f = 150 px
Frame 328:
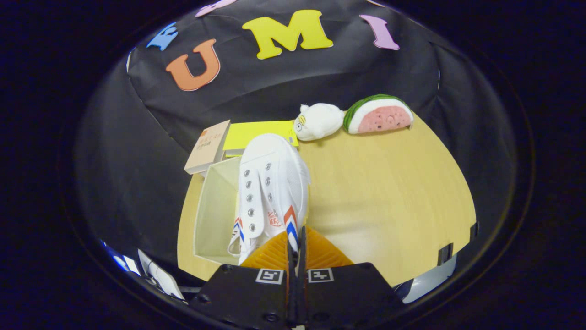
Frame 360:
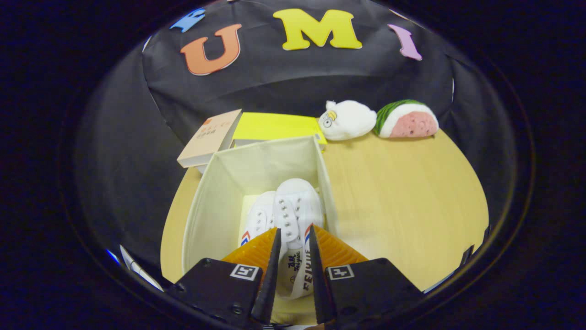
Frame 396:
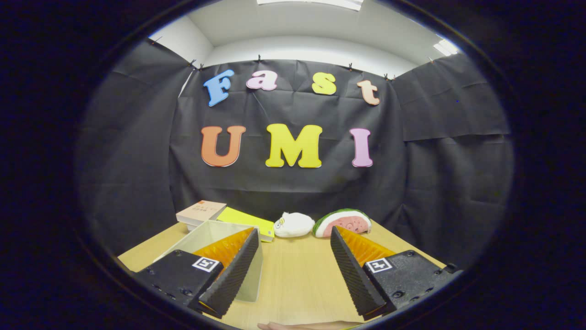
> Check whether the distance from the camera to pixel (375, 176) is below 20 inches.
no
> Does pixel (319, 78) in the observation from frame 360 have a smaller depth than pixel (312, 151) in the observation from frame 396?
yes
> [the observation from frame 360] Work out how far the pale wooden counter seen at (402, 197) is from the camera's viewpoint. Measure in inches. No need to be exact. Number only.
8
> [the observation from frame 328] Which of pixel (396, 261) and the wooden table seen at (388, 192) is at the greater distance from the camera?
wooden table seen at (388, 192)
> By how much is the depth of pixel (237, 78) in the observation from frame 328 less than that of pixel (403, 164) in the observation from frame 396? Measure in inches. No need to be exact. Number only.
19
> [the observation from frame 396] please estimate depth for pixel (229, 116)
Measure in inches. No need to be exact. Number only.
30
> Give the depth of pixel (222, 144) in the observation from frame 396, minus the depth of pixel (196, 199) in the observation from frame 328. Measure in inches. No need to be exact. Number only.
18
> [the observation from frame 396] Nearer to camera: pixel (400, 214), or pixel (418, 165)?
pixel (418, 165)
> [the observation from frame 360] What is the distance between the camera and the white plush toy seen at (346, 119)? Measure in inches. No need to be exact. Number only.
10
